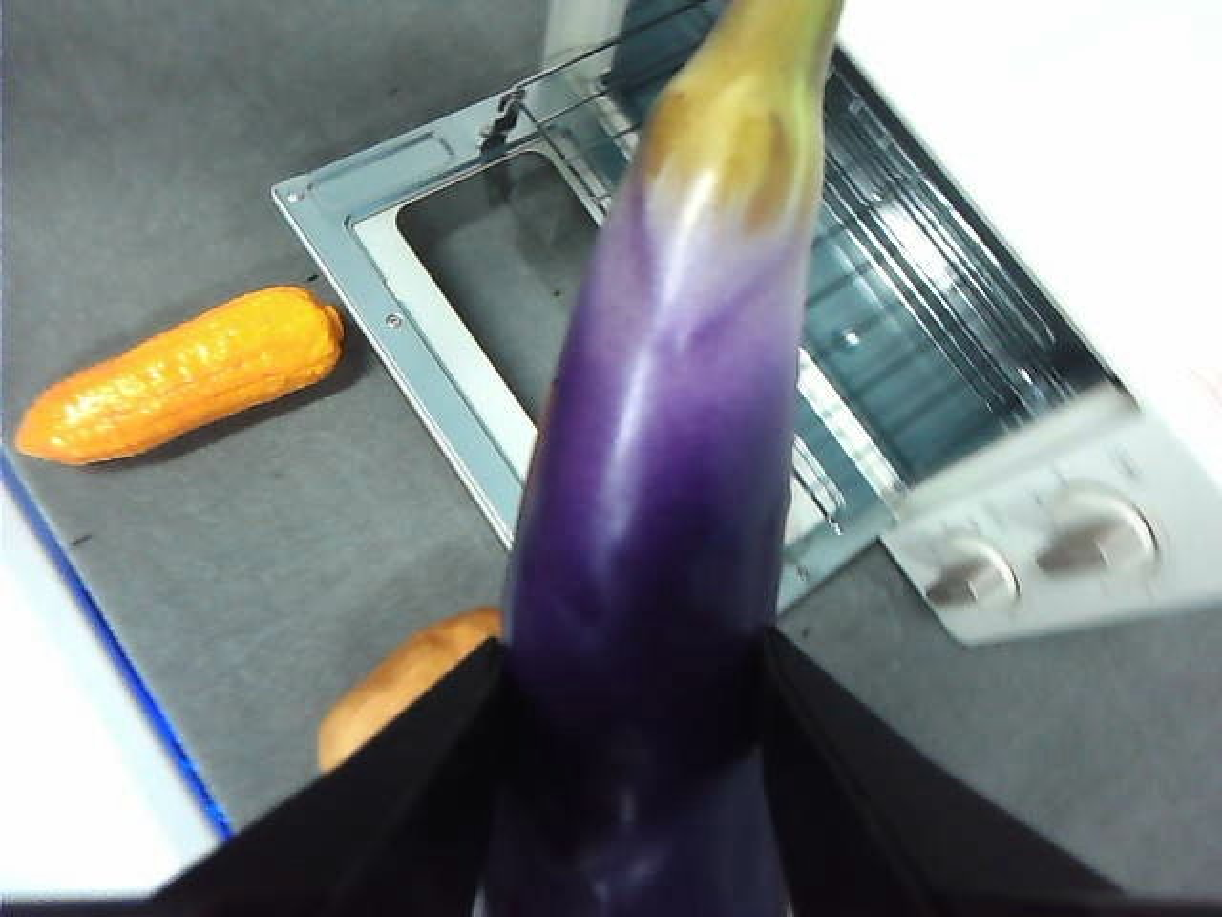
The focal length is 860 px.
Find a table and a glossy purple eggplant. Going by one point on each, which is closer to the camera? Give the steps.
Table: pixel (174, 134), depth ≈ 44.1 cm
Glossy purple eggplant: pixel (659, 480), depth ≈ 9.5 cm
Compare the depths: 9.5 < 44.1
Closer: glossy purple eggplant
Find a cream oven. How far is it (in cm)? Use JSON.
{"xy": [1070, 440], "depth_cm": 29.6}
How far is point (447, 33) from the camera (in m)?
0.497
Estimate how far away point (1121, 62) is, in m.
0.305
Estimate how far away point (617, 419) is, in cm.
9.5
